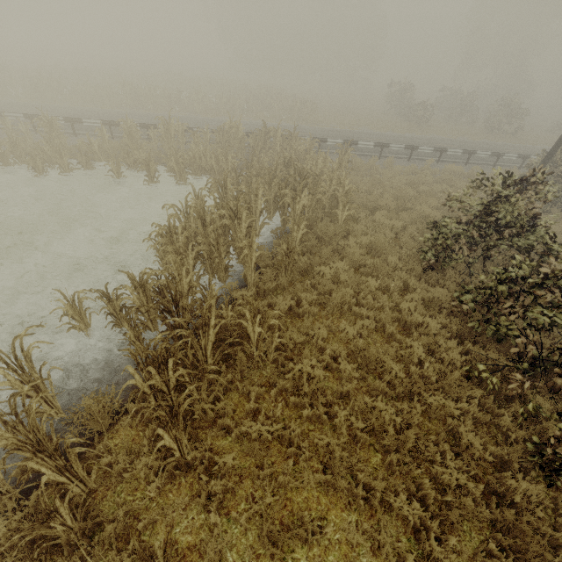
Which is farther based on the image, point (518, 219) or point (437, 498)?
point (518, 219)

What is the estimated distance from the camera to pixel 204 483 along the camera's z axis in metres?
3.83

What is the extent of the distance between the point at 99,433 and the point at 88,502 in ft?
3.77

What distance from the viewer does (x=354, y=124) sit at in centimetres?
2620

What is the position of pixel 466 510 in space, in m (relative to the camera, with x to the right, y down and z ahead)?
(2.64, 3.26, 3.99)

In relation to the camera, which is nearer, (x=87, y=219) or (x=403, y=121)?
(x=87, y=219)

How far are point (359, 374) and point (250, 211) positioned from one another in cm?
573

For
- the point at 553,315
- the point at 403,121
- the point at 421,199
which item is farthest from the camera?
the point at 403,121

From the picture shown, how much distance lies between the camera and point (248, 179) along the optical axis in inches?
444

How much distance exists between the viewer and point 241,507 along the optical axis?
13.1 ft

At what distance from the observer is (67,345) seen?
6031 mm

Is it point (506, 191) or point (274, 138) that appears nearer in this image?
point (506, 191)

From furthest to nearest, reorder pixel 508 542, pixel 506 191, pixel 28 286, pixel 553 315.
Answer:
1. pixel 28 286
2. pixel 506 191
3. pixel 553 315
4. pixel 508 542

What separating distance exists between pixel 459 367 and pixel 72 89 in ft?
113

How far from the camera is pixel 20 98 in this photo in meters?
22.4

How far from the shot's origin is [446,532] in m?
3.77

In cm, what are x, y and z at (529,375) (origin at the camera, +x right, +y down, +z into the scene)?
(495, 188, 561)

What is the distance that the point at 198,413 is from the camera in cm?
446

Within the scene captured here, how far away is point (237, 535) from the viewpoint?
3.76m

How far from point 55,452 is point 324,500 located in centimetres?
356
